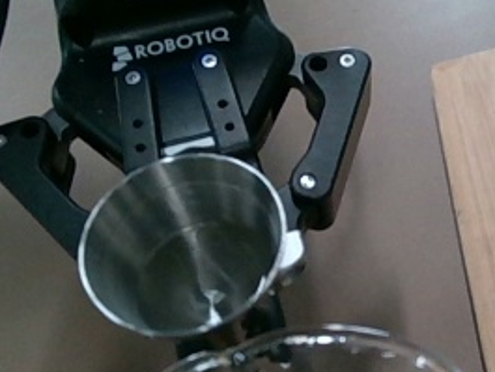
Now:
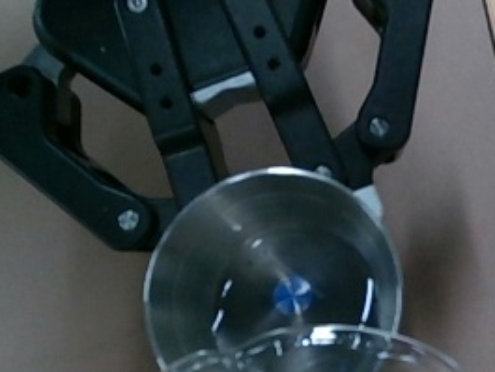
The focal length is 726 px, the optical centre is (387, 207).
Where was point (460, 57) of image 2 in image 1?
[420, 191]
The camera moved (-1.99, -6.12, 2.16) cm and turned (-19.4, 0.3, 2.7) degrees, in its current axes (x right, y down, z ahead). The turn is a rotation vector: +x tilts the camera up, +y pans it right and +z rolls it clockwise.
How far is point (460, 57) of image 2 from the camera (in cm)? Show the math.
Match in image 1: (420, 191)
Lens distortion: small
Corrected for the turn = (420, 191) rotated by (19.4, -0.3, -2.7) degrees = (411, -68)
Shift in y = -68 - 57 = -125 px
Pixels from centre = -68 - 207 = -275 px
Depth = (focal length · move down - pixels from centre · move ahead) / shift = (726 · (-6.12) - (-275) · 2.16) / (-125) = (-4443.12 - (-594)) / (-125) = -3849.12 / (-125) = 30.8 cm
